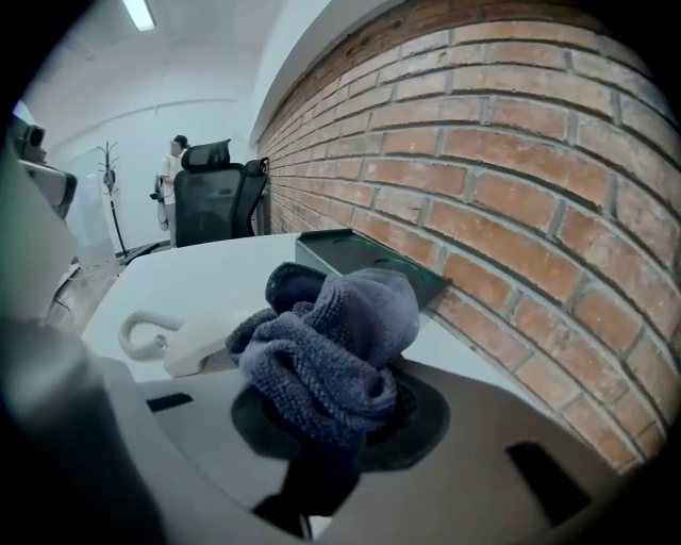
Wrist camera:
[request] Checking: how far is the white table at pixel (201, 276) from my camera right now in inches? Round it. Tell me briefly.
[reply] Around 11in.
[request] Compute the depth of pixel (415, 268) in camera coordinates. Give it in inches. Round it. Tell me briefly.
[reply] Maybe 10in.
[request] Distance of the white table at pixel (201, 276) relative to pixel (260, 292) in inches? Round it. Answer in a sentence.
[reply] My estimate is 6in.
[request] closer one? pixel (230, 181) / pixel (200, 310)
Tell me briefly.
[reply] pixel (200, 310)
[request] So which is further, pixel (312, 211) or pixel (404, 246)? Answer in a sentence.
[reply] Pixel (312, 211) sits farther back.
[request] Next, the distance between pixel (466, 284) and pixel (200, 310). Give it in inches. Round it. Tell me briefly.
[reply] Somewhere around 16in.
[request] What's the z-distance of pixel (466, 284) from the camera in inches? Round it. Tell me briefly.
[reply] About 8in.
